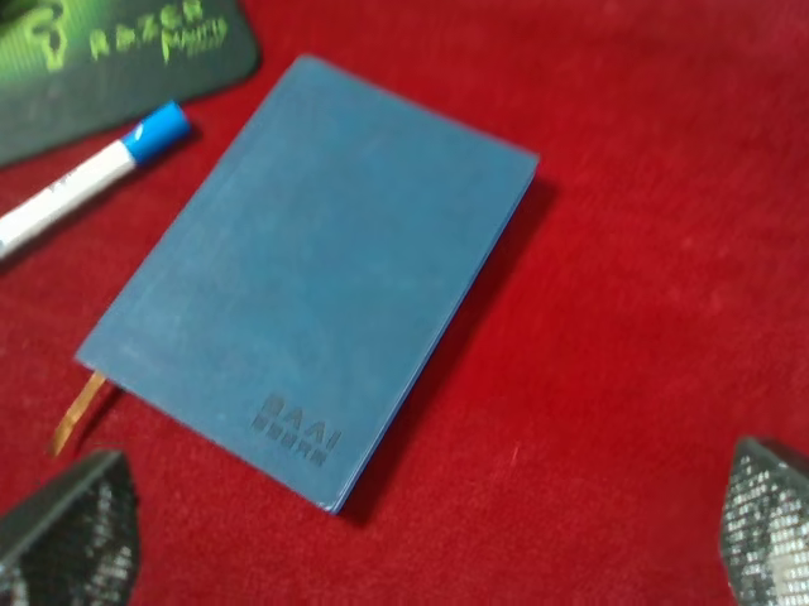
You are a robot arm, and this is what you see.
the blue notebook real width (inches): 6
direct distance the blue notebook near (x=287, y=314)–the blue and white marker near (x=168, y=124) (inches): 5
